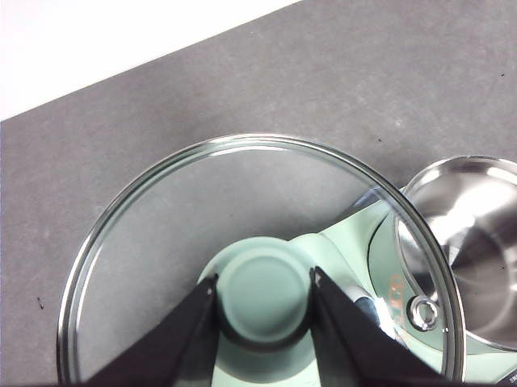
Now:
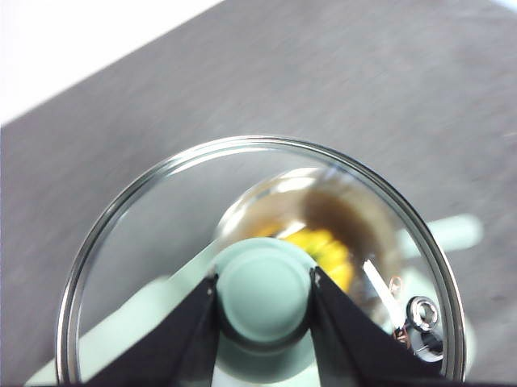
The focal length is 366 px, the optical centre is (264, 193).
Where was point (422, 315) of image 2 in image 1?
moved
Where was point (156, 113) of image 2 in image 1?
[302, 72]
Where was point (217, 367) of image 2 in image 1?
moved
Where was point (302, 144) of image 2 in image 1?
moved
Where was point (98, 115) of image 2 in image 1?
[246, 65]
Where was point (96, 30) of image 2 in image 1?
out of view
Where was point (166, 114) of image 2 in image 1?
[312, 74]
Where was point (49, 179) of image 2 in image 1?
[197, 118]
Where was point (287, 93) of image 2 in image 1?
[441, 75]
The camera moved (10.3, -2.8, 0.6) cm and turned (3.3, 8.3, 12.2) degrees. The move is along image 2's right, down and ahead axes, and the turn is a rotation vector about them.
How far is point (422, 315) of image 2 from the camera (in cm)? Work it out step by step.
Match in image 1: it moved, so can't triangulate
Depth by eye ≈ 14.0 cm
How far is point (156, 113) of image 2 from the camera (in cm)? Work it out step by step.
Match in image 1: (302, 72)
Lens distortion: small
With the camera's turn undone = (302, 72) rotated by (-3.3, -8.3, -12.2) degrees = (225, 95)
Parallax in x = 225 − 156 = 69 px
Pixels from centre = 225 − 264 = -39 px
Depth = (focal length × move right − pixels from centre × move ahead) / parallax = (366 × 10.3 − (-39) × 0.6) / 69 = (3769.8 − (-23.4)) / 69 = 3793.2 / 69 = 55.0 cm
